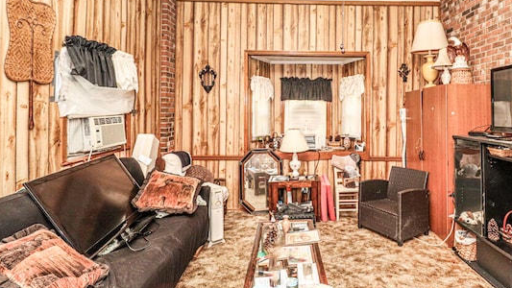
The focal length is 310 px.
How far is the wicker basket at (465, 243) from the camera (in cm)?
302.1
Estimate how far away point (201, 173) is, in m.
3.973
